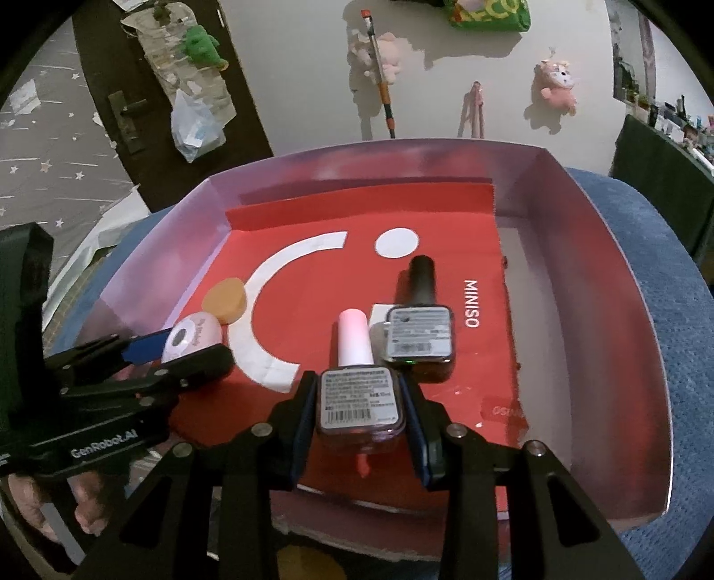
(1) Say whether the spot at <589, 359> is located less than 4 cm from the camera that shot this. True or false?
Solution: false
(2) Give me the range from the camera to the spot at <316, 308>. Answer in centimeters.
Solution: 17.9 cm
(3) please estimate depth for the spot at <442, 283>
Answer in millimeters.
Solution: 167 mm
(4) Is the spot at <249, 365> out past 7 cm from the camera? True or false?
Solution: true
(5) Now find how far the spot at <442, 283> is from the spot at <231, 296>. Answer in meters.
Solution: 0.145 m
